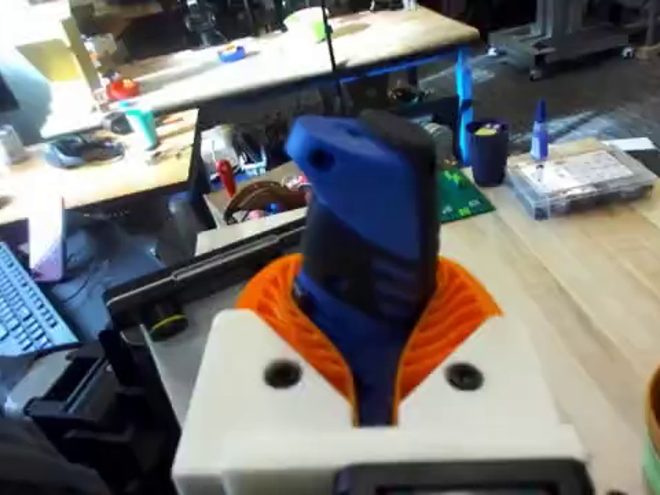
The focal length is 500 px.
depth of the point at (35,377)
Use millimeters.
Estimated at 382 mm.
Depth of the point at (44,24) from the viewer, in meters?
The depth is 2.060 m.
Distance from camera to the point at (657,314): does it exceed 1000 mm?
No.
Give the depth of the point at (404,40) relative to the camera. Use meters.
2.016 m from the camera.
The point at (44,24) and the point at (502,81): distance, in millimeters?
That's roughly 2880 mm.
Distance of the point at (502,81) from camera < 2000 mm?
No.
